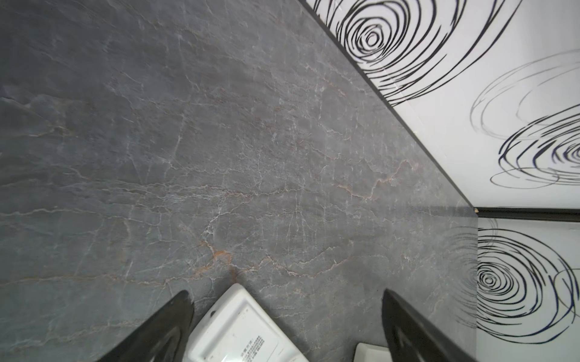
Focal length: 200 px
How much is the distance from pixel (x=196, y=295) to pixel (x=345, y=306)? I need it in centimetres.

Approx. 19.3 cm.

What's the camera depth reading for pixel (x=397, y=217)? I need it in centimetres.

Approx. 36.2 cm.

From the camera, how far is pixel (x=196, y=295)? I need it in centimetres.

Approx. 16.3 cm.

What's the distance between pixel (x=172, y=277) and pixel (x=72, y=61)? I need it in centimetres.

Approx. 14.9 cm.

Estimate how far pixel (x=333, y=334) lies from pixel (x=397, y=217) in the physical scene. I need it in centimetres.

Approx. 21.4 cm.

camera to pixel (x=72, y=61) distance pls
I need it in centimetres.

Approx. 12.7 cm.

